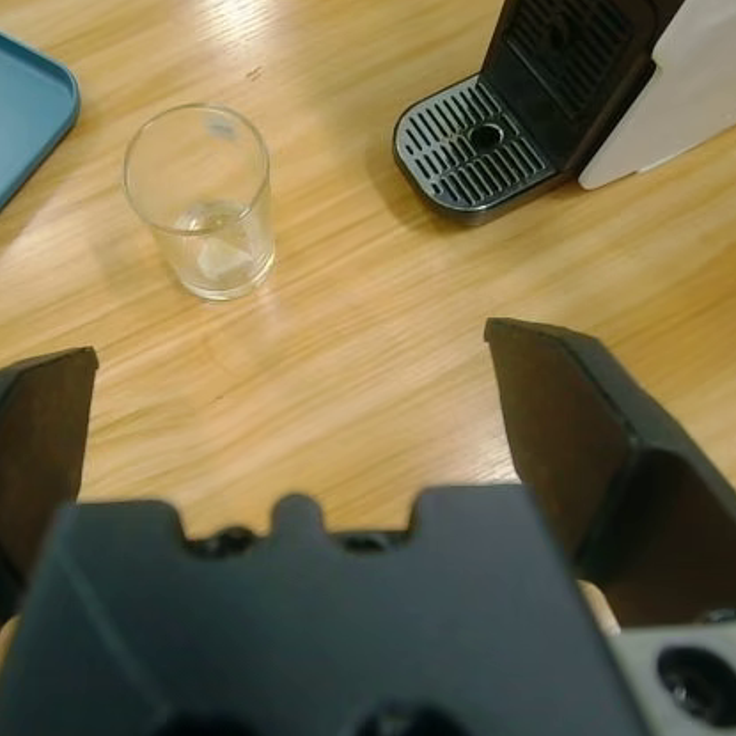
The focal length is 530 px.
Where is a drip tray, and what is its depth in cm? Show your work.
Pixel: (463, 149)
Endpoints: (425, 100), (509, 205)
Apparent size = sqrt((509 - 425)^2 + (205 - 100)^2) = 134 px
Physical size: about 8.5 cm
Distance = focal length * physical size / apparent size = 530 * 8.5 / 134 = 33.6 cm
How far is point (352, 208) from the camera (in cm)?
33.8
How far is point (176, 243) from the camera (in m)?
0.263
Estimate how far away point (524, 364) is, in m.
0.106
